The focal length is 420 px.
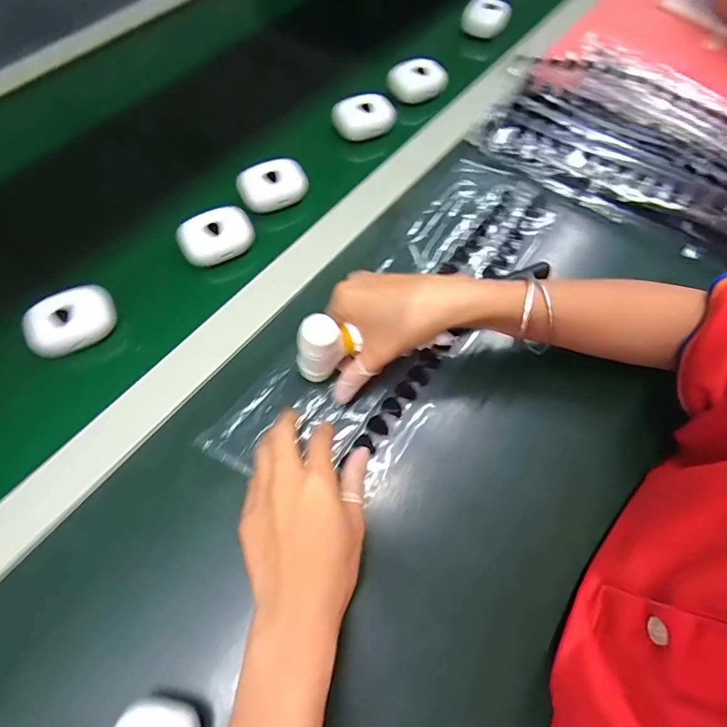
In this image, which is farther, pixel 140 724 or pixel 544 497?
pixel 544 497

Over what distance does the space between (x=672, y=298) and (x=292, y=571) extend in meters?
0.308

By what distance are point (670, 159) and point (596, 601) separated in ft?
1.293

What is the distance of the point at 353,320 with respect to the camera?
0.292m

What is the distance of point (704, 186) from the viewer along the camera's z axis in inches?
15.46

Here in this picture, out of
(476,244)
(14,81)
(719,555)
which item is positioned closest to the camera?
(719,555)

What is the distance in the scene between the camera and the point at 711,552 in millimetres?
201

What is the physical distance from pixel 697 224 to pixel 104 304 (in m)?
0.539

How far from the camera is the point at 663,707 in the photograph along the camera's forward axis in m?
0.182

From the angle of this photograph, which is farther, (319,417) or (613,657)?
(319,417)

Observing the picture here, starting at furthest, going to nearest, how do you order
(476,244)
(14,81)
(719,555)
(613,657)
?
1. (14,81)
2. (476,244)
3. (613,657)
4. (719,555)

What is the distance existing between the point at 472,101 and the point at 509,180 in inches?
4.11

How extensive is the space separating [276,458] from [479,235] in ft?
0.942

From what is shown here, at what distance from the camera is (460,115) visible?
1.548 ft

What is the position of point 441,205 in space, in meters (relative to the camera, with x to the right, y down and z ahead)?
(0.077, -0.157, 0.420)

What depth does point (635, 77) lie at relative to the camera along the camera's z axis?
1.549 feet

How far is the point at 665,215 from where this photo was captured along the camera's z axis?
16.24 inches

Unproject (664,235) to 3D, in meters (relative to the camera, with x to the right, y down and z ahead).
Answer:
(0.296, -0.126, 0.417)

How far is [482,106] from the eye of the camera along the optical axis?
1.528 ft

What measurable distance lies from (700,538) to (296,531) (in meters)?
0.203

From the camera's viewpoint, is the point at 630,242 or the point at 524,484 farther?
the point at 630,242

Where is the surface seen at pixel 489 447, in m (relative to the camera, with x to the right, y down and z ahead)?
(0.098, 0.066, 0.332)

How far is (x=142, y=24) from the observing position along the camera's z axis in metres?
0.498
